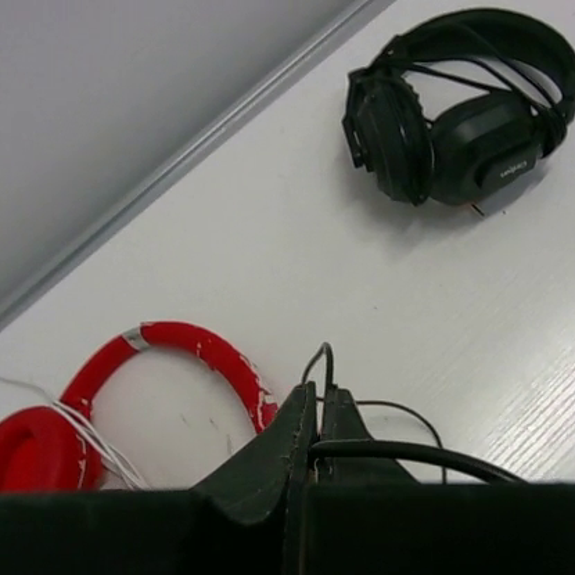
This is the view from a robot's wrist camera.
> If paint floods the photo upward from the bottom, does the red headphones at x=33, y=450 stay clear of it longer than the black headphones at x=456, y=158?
no
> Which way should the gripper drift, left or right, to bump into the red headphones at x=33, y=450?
left
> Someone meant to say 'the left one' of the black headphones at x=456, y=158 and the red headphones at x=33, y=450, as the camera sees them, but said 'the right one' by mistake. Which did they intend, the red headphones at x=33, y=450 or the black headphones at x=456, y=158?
the red headphones
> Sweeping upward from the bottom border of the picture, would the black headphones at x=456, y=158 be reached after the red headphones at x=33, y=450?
yes
